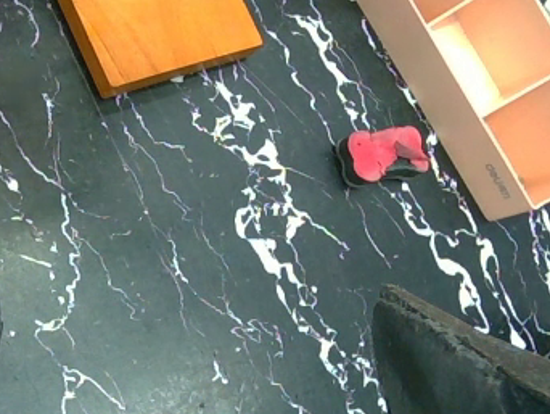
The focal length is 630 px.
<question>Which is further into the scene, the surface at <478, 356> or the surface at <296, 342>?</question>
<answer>The surface at <296, 342>.</answer>
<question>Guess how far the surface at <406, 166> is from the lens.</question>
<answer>47.8 centimetres.</answer>
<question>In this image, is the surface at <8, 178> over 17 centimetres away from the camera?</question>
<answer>Yes.</answer>
